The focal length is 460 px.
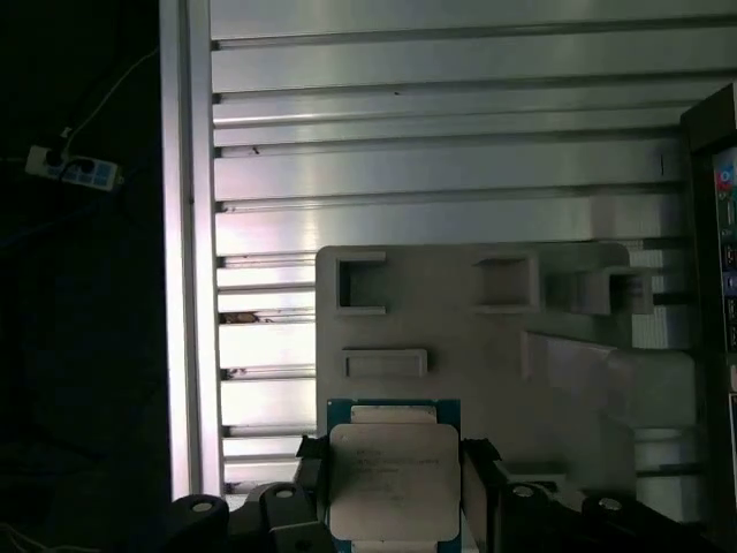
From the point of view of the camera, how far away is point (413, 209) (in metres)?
0.322

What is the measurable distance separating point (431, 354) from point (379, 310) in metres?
0.061

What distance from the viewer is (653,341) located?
317 mm

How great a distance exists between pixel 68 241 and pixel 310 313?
3.617 feet

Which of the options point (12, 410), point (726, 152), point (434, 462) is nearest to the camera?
point (434, 462)

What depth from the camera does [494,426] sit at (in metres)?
0.310

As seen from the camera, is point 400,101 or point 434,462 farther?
point 400,101

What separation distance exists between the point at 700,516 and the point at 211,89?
459mm

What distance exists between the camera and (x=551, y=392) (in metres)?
0.311

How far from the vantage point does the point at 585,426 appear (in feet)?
1.018

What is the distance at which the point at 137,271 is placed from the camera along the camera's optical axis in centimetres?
114.5

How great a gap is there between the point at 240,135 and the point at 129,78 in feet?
3.574

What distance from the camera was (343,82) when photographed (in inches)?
12.92

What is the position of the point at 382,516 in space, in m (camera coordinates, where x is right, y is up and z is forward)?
(0.005, -0.074, 0.144)

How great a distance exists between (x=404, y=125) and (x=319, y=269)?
12.0 centimetres

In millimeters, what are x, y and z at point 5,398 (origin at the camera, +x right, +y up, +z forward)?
(-913, -291, 1132)

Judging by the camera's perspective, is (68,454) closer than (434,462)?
No

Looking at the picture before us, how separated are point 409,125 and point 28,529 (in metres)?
1.411

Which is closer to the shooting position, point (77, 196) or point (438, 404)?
point (438, 404)

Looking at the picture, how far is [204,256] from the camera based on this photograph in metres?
0.324

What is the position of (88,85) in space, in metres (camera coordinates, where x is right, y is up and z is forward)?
(-0.734, 0.514, 1.179)

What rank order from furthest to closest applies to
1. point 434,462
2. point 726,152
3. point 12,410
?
point 12,410 → point 726,152 → point 434,462

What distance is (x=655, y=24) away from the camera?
32.6cm
